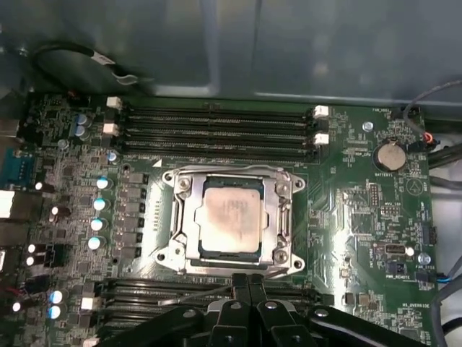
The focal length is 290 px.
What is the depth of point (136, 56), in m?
0.18
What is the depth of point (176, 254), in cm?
19.2
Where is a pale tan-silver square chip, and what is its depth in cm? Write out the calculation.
Location: (228, 217)
Endpoints: (195, 218), (261, 221)
Apparent span = sqrt((261 - 195)**2 + (221 - 218)**2) = 66 px
Physical span ~ 4.5 cm
Depth = focal length * physical span / apparent span = 290 * 4.5 / 66 = 19.8 cm
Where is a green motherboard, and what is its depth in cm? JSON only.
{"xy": [363, 230], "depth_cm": 20.0}
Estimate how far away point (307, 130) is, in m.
0.21
